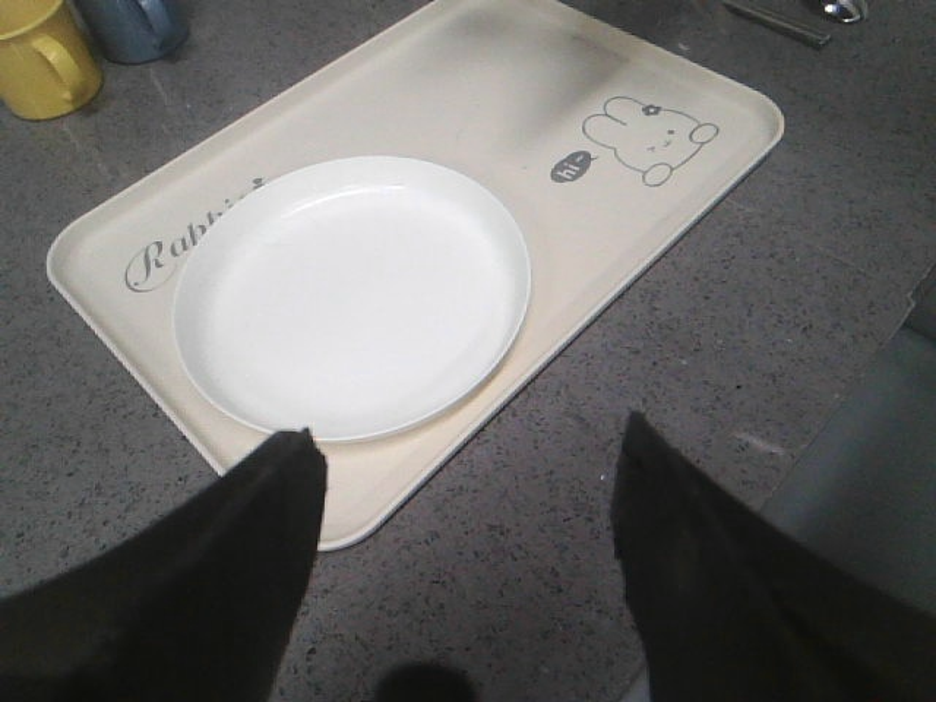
1. quick one: does the blue cup at [135, 29] move right or left to get to the round white plate at [356, 296]?
Options: right | left
right
2. Someone wants to drag the blue cup at [135, 29] to the tray at [606, 139]. Do they drag it right or left in the picture?
Options: left | right
right
3. how far and which way, in camera directions (left/right, up/down, forward/back), is the tray at [606, 139] from the yellow cup at [50, 73]?
Options: left: 35.7 cm, up: 4.8 cm, back: 2.5 cm | right: 35.7 cm, up: 4.8 cm, back: 2.5 cm | left: 35.7 cm, down: 4.8 cm, back: 2.5 cm | right: 35.7 cm, down: 4.8 cm, back: 2.5 cm
right: 35.7 cm, down: 4.8 cm, back: 2.5 cm
4. Is the width of the round white plate at [356, 296] smaller than 30 cm?
Options: Yes | No
Yes
